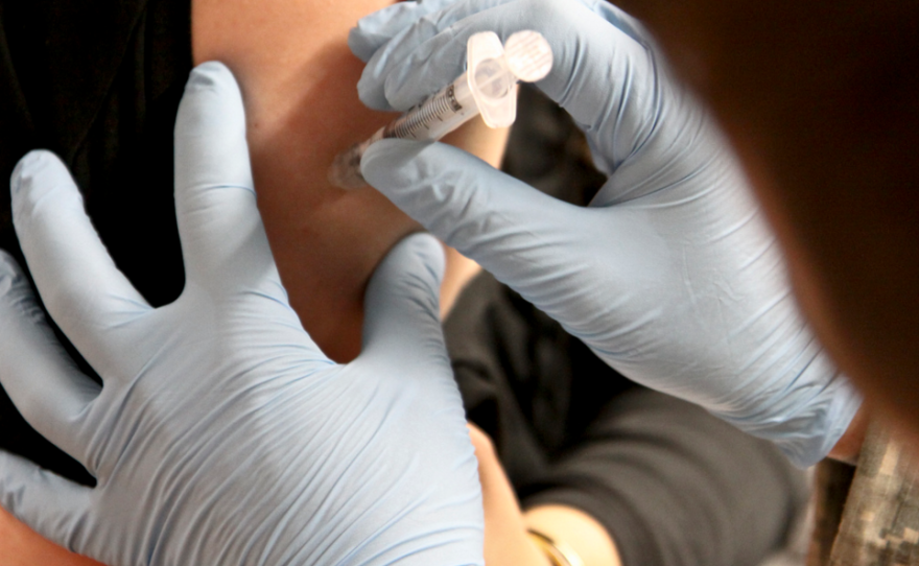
Relative to the camera, the syringe sits at a depth of 0.225 metres.
The distance from the point at 99,109 to the syringe at 463,97 is 0.121 metres.
In this image, the depth of the syringe barrel at 410,128 is roughly 0.243 metres.
The scene depth at the point at 567,230 is 0.254 metres.
The point at 99,109 is at a depth of 0.245 metres.
The depth of the point at 271,143 is 0.263 metres.
